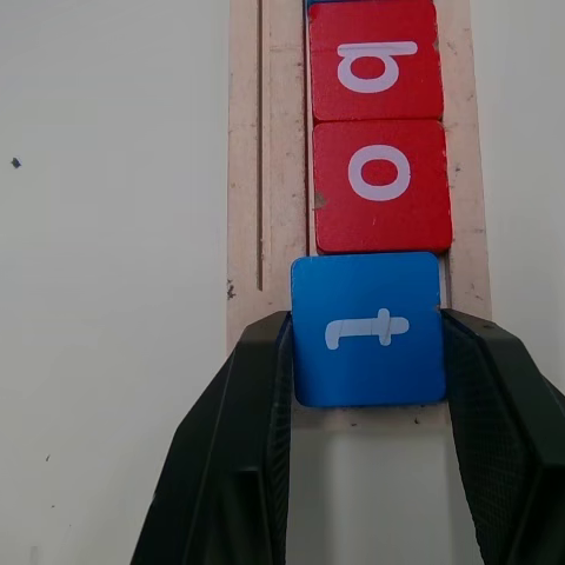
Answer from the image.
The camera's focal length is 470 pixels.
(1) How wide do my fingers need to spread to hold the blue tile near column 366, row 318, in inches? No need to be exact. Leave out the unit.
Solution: 1
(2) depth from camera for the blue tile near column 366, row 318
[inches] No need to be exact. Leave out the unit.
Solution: 4
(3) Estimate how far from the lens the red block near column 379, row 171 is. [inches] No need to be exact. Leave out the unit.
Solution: 4
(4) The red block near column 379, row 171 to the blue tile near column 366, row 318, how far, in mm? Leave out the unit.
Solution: 34
